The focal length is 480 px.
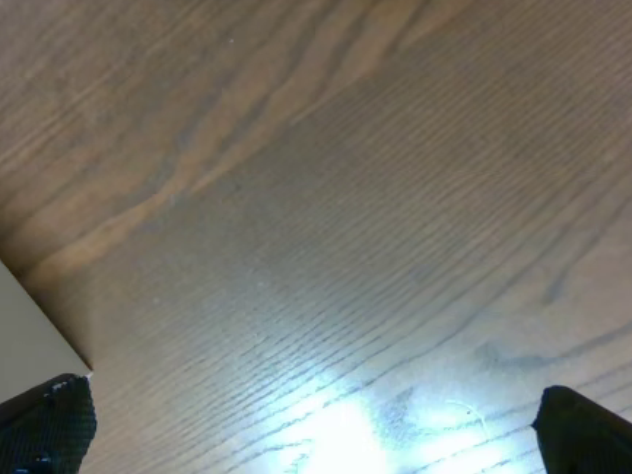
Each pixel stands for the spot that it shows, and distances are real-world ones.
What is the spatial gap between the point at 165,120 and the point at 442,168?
0.560ft

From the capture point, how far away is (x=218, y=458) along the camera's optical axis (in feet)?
1.04

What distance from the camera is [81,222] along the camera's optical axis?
0.30m

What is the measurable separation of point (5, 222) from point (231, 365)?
17.2 cm

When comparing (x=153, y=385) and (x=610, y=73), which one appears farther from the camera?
(x=153, y=385)

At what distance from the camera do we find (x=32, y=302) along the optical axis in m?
0.30

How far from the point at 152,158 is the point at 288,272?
110mm

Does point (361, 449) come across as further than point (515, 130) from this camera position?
Yes

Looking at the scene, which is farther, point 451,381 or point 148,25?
point 451,381

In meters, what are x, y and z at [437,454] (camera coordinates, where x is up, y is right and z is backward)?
(-0.144, 0.080, -0.311)

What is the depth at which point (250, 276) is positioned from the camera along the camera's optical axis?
29.9 cm

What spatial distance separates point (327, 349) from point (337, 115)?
0.15m

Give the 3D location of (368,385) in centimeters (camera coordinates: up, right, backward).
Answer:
(-9.7, 3.4, -30.6)

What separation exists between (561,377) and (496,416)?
1.88 inches

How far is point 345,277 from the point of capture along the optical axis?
29.7 centimetres

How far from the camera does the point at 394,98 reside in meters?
0.28

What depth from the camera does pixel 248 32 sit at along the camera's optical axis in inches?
11.02

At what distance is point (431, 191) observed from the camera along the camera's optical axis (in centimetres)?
28.8

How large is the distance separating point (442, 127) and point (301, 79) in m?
0.09

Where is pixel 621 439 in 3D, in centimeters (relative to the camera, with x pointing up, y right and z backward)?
(-3.1, 4.7, -7.2)

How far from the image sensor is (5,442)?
0.07 m
